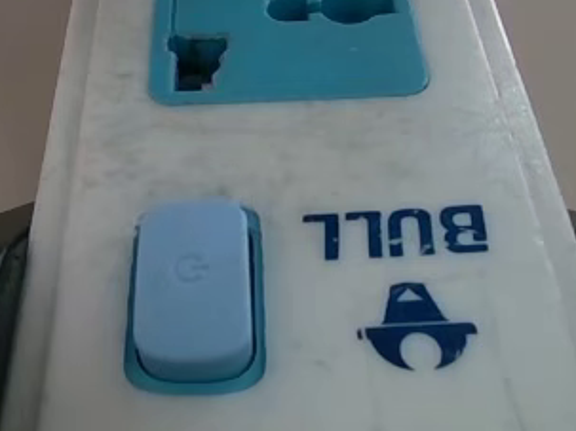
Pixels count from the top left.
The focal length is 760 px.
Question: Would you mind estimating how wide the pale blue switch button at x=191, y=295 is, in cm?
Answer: 1.1 cm

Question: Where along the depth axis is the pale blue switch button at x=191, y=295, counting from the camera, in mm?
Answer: 69 mm

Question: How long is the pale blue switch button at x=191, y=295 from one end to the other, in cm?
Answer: 1.8 cm

